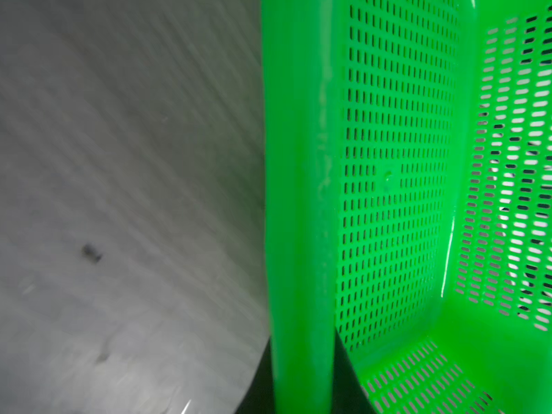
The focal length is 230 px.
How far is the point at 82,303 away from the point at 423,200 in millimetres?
223

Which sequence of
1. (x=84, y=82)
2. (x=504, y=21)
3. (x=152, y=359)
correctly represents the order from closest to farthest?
(x=84, y=82) < (x=152, y=359) < (x=504, y=21)

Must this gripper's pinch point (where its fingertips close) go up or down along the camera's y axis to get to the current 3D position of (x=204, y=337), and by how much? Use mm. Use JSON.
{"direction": "down", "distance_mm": 23}

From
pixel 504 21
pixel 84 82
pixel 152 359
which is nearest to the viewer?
pixel 84 82

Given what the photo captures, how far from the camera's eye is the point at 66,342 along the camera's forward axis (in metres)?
0.116

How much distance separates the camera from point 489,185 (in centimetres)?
17.8

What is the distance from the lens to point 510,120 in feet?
0.527

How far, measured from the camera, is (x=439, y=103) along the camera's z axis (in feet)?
0.547

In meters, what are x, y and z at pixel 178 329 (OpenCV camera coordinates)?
(-0.052, 0.062, 0.136)

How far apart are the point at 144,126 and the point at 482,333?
0.950ft

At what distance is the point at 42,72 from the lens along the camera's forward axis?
9.6 centimetres

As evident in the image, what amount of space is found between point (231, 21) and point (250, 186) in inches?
3.14

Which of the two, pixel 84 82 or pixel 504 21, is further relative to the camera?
pixel 504 21

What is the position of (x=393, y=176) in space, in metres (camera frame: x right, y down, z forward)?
(0.087, -0.022, 0.161)

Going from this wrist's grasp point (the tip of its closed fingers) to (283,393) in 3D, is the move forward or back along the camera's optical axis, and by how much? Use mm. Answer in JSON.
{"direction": "back", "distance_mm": 35}

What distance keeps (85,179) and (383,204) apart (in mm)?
169

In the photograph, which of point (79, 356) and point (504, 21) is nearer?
point (79, 356)

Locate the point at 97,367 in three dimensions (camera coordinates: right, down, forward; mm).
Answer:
(-83, 71, 123)

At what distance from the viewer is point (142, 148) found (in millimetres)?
113

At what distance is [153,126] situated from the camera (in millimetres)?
113

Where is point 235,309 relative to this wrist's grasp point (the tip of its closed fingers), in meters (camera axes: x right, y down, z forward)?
(-0.034, 0.012, 0.054)

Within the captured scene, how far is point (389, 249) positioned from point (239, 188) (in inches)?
4.85

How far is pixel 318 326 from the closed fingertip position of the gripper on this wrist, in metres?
0.044

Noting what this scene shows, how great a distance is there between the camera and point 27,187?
10.1 centimetres

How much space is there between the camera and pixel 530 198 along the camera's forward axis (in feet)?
0.506

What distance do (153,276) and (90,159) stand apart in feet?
0.188
